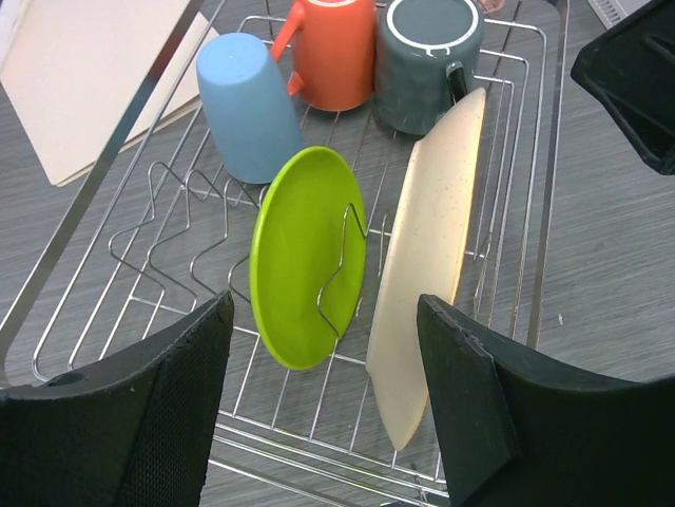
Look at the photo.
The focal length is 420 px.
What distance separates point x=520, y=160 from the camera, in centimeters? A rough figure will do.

40 cm

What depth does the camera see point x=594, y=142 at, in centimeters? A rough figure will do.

40 cm

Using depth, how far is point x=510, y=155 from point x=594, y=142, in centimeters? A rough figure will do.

8 cm

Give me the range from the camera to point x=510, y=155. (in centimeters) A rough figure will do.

40 cm

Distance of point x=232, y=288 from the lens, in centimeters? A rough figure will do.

36 cm

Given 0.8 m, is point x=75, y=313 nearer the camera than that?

Yes

